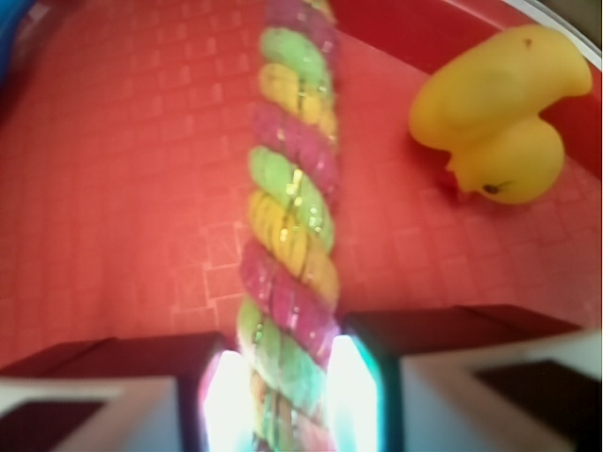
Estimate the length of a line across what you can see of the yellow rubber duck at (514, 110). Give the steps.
Actual span ≈ 3.2 cm
Edge pixels: (448, 170), (579, 53)
Span in pixels = √((579 - 448)² + (170 - 53)²) = 176 px
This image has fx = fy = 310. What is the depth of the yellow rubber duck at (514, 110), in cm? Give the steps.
Distance from the camera = focal length × actual span / span in pixels = 310 × 3.2 / 176 = 5.6 cm
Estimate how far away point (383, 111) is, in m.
0.076
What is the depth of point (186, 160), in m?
0.077
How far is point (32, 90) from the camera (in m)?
0.084
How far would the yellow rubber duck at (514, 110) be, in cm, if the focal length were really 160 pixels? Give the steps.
Distance from the camera = focal length × actual span / span in pixels = 160 × 3.2 / 176 = 2.9 cm
